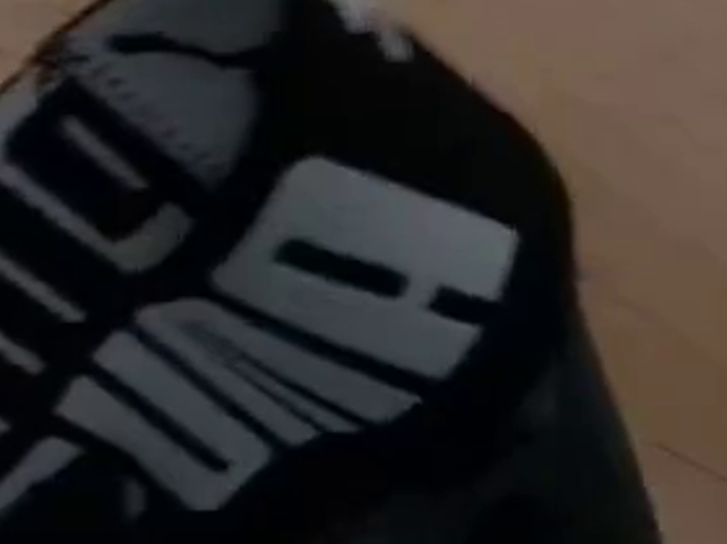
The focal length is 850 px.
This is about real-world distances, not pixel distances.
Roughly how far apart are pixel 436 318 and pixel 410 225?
11 millimetres

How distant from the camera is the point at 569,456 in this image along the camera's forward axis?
0.341ft

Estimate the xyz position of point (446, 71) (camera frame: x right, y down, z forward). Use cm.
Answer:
(0.8, -2.1, 9.3)

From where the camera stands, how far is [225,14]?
3.38 inches

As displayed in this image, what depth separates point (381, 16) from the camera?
90mm

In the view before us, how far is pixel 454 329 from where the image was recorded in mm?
96

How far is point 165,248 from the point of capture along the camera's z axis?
0.087 metres

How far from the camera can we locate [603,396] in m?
0.105

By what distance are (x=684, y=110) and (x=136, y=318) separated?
0.062 meters

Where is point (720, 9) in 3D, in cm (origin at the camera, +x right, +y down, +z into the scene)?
(3.6, -2.7, 9.9)

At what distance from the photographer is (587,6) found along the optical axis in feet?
0.311

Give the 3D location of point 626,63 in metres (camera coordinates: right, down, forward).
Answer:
(0.026, -0.021, 0.097)

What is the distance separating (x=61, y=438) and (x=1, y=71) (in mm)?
40

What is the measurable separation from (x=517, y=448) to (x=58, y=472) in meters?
0.052

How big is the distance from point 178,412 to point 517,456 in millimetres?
40

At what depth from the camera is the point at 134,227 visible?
0.086 metres

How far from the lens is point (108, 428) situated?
0.292 ft
